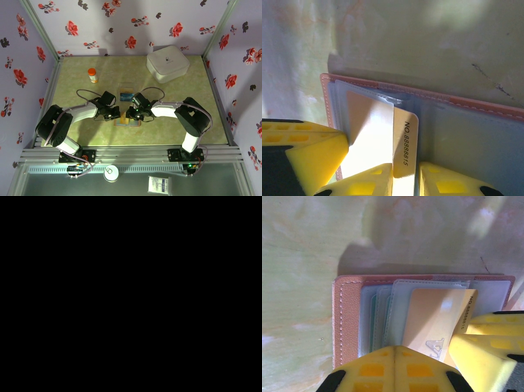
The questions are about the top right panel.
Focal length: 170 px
For pointing at the yellow card at x=404, y=145, the required shift in the wrist image is up.
